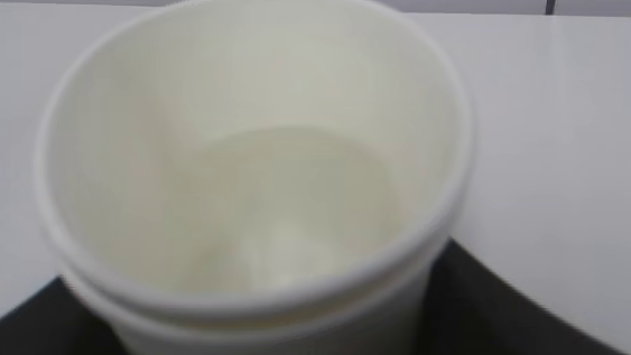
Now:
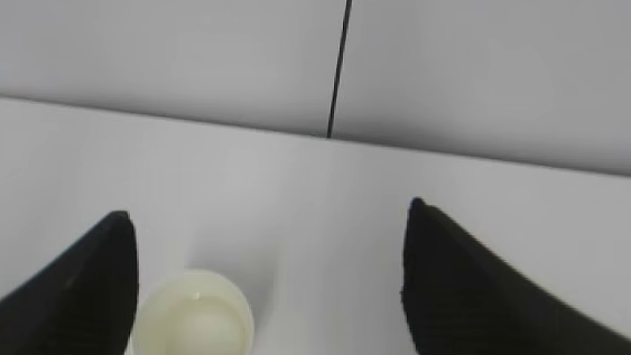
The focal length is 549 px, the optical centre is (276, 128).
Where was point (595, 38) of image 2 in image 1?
out of view
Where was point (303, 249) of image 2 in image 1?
[533, 156]
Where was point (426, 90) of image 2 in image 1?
out of view
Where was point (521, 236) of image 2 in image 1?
out of view
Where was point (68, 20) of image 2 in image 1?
out of view
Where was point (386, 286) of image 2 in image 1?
out of view
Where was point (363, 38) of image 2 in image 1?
out of view
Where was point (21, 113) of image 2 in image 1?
[50, 16]
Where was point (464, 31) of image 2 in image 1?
out of view
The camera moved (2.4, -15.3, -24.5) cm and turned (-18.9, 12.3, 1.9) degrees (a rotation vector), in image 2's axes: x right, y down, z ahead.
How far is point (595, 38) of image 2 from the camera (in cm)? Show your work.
Match in image 1: out of view, so can't triangulate
Depth by eye ≈ 38.1 cm
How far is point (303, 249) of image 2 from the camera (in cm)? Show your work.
Match in image 1: (533, 156)
Lens distortion: small
Corrected for the turn = (533, 156) rotated by (18.9, -12.3, -1.9) degrees = (405, -32)
Parallax in y = -32 - 249 = -281 px
Pixels from centre = -32 - 128 = -160 px
Depth = (focal length · move down - pixels from centre · move ahead) / parallax = (549 · (-15.3) - (-160) · (-24.5)) / (-281) = (-8399.7 - 3920) / (-281) = -12319.7 / (-281) = 43.8 cm
